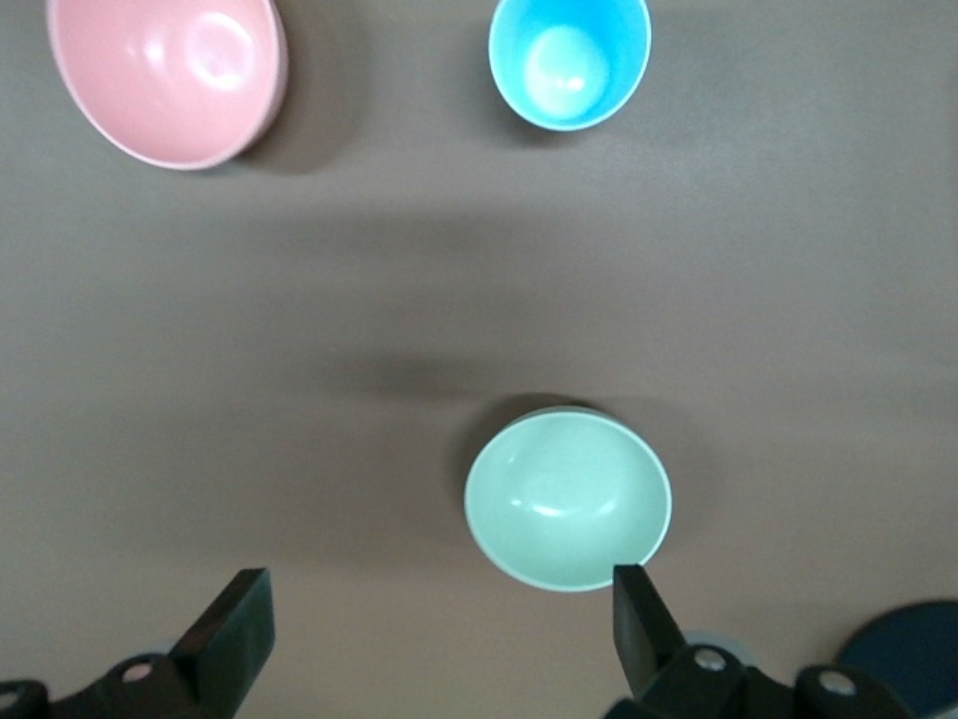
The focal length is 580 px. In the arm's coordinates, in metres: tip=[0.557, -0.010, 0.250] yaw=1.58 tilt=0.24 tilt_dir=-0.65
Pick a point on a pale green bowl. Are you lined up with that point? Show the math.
Pale green bowl: pixel (566, 487)
Where the gripper would land: (516, 339)
Error right in the picture ≈ 0.039 m
Error up in the picture ≈ -0.109 m
Picture right, in the arm's axes = (cos(yaw), sin(yaw)) = (cos(1.58), sin(1.58)) = (-0.009, 1.000)
Picture up, in the arm's axes = (-sin(yaw), cos(yaw)) = (-1.000, -0.009)
Move = error right × picture right + error up × picture up = 0.039 × (-0.009, 1.000) + (-0.109) × (-1.000, -0.009) = (0.109, 0.040) m
Target = tip + move = (0.557, -0.010) + (0.109, 0.040) = (0.666, 0.030) m
Distance to move = √(0.109² + 0.040²) = 0.116 m
Lined up (within 0.02 m)? 0.116 ≥ 0.02, so no
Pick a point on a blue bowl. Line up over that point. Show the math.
Blue bowl: pixel (566, 59)
Where the gripper would land: (516, 339)
Error right in the picture ≈ 0.030 m
Error up in the picture ≈ 0.176 m
Picture right, in the arm's axes = (cos(yaw), sin(yaw)) = (cos(1.58), sin(1.58)) = (-0.009, 1.000)
Picture up, in the arm's axes = (-sin(yaw), cos(yaw)) = (-1.000, -0.009)
Move = error right × picture right + error up × picture up = 0.030 × (-0.009, 1.000) + 0.176 × (-1.000, -0.009) = (-0.176, 0.028) m
Target = tip + move = (0.557, -0.010) + (-0.176, 0.028) = (0.381, 0.018) m
Distance to move = √((-0.176)² + 0.028²) = 0.178 m
Lined up before the move (within 0.02 m)? 0.178 ≥ 0.02, so no
